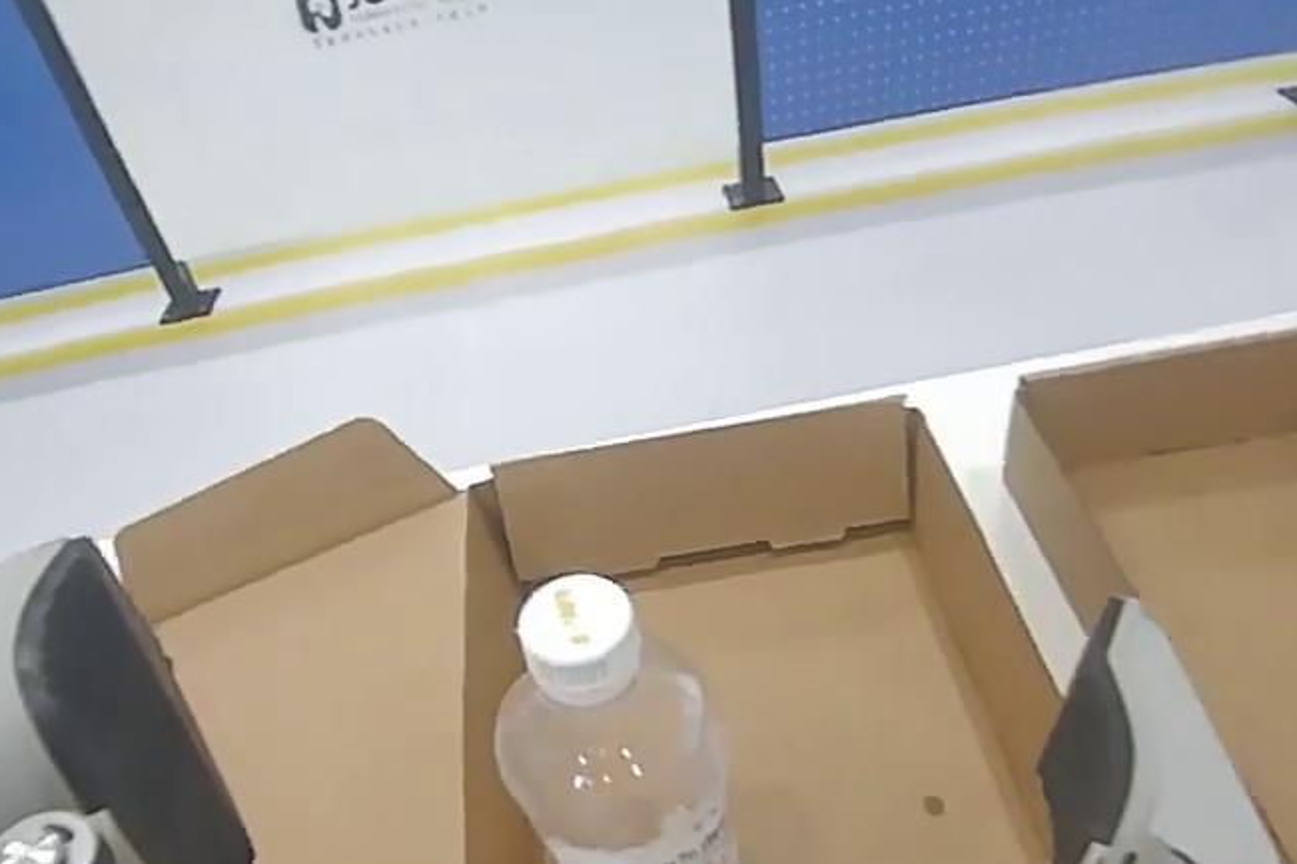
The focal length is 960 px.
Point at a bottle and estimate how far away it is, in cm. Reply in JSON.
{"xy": [639, 831], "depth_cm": 27.5}
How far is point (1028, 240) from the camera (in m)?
2.06
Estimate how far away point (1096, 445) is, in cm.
48.8
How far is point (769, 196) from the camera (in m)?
2.35
